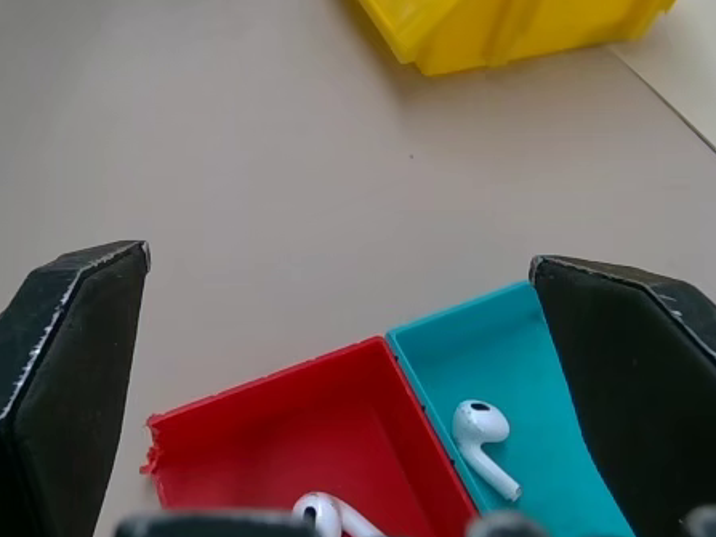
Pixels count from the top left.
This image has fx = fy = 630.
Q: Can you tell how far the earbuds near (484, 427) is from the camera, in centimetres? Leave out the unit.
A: 19.5
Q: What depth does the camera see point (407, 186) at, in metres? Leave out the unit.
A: 0.269
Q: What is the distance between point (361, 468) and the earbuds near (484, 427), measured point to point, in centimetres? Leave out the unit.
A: 3.9
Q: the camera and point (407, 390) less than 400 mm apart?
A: Yes.
